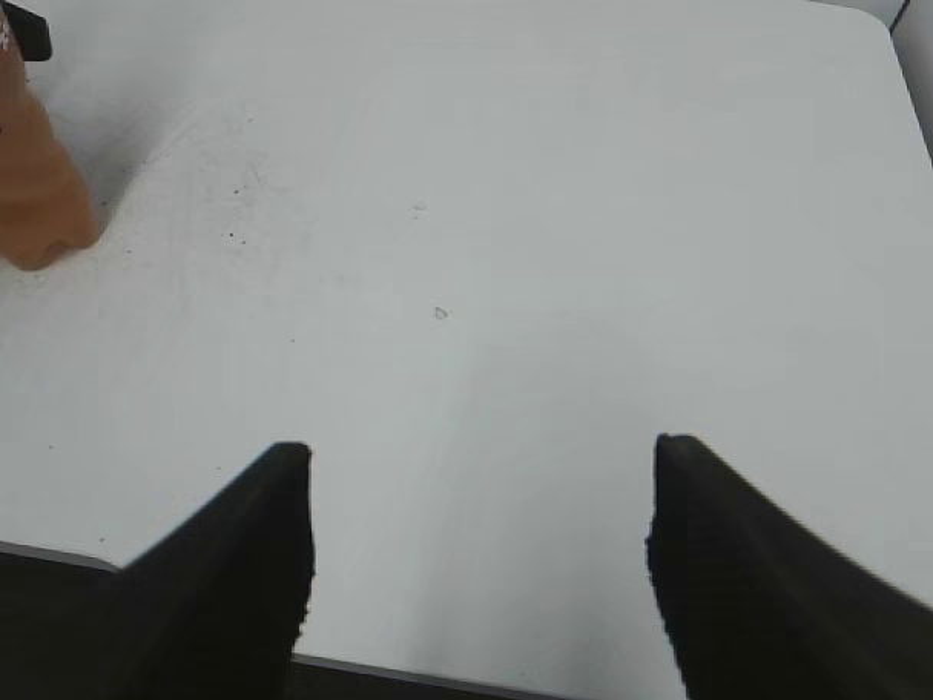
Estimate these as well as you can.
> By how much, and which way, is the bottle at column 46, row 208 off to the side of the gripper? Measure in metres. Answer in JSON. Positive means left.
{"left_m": 0.215}
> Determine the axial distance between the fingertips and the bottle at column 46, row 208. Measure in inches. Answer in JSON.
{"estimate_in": 11.0}
